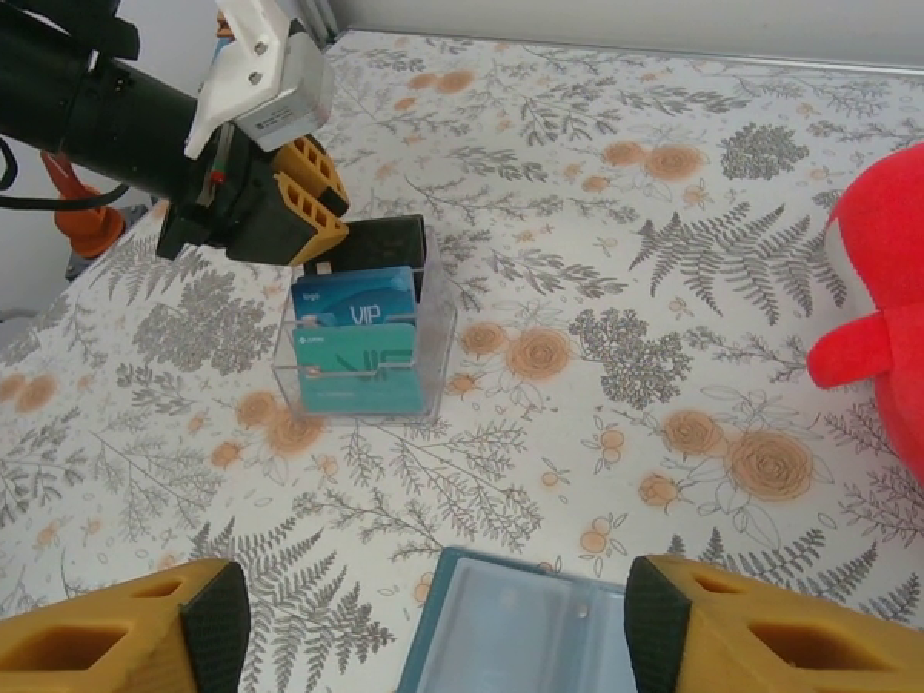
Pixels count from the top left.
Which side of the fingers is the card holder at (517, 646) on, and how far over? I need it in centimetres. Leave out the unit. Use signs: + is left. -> -4.0
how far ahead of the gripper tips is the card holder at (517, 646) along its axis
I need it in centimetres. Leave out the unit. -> 13.3
